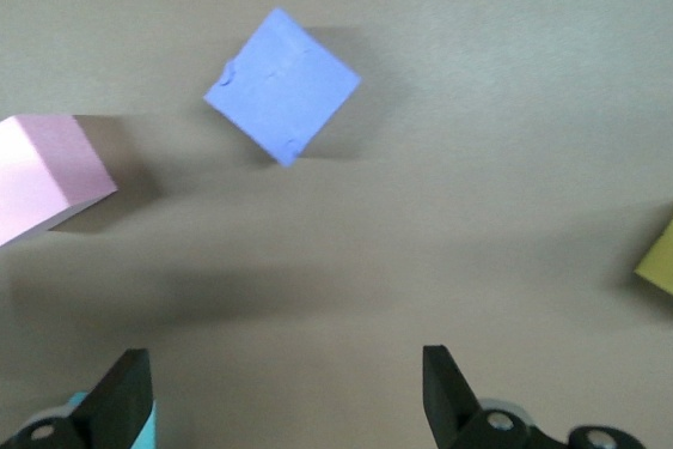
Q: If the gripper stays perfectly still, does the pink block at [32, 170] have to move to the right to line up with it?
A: yep
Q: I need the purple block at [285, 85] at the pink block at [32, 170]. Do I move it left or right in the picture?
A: left
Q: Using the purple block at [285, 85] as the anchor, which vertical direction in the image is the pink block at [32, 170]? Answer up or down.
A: down
